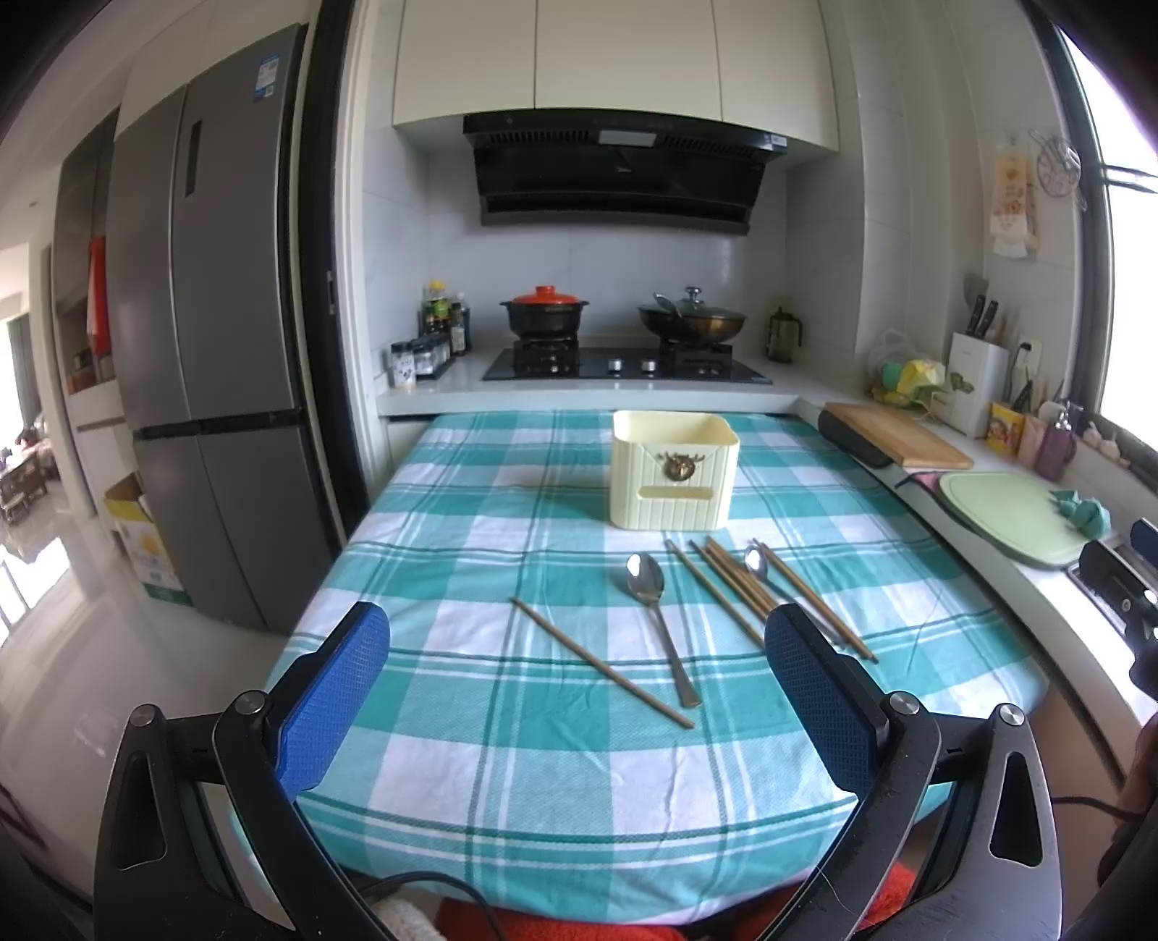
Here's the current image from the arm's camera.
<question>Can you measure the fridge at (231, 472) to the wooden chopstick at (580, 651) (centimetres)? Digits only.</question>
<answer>116.1</answer>
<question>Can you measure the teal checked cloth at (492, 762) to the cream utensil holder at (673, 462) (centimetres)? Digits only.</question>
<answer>39.4</answer>
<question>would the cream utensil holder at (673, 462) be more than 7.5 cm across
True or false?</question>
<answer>true</answer>
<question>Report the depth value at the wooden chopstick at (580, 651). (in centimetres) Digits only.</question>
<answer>40.1</answer>
